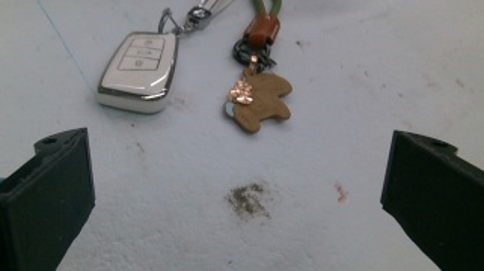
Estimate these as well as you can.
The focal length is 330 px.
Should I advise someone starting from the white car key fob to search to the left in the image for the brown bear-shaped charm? No.
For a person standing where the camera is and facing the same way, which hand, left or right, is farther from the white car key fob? Right.
